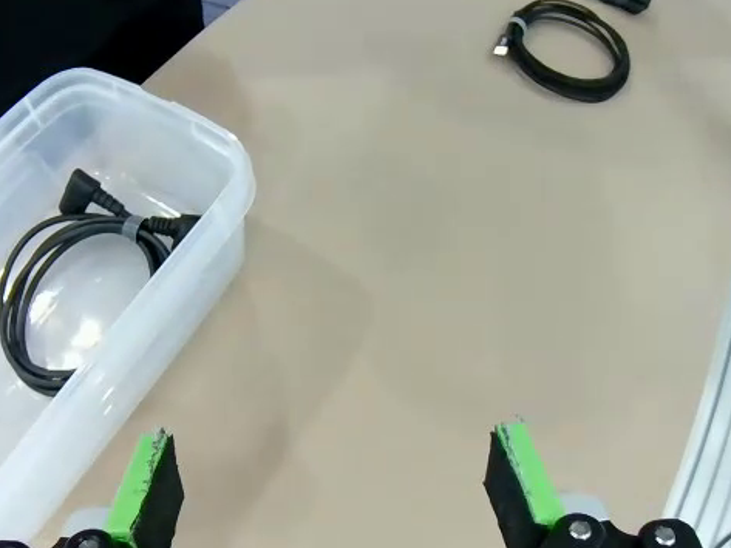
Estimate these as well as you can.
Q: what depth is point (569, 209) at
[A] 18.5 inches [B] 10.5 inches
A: [A] 18.5 inches
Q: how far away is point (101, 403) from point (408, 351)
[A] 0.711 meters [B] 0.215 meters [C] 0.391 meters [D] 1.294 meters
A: [B] 0.215 meters
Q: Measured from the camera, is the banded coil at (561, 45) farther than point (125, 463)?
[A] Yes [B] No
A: [A] Yes
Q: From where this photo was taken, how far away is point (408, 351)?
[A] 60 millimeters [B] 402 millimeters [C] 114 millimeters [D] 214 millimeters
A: [B] 402 millimeters
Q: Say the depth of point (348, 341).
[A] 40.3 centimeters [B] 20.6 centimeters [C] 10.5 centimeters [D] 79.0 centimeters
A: [A] 40.3 centimeters
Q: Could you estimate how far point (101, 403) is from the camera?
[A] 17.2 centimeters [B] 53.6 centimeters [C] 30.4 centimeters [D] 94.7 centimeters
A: [C] 30.4 centimeters
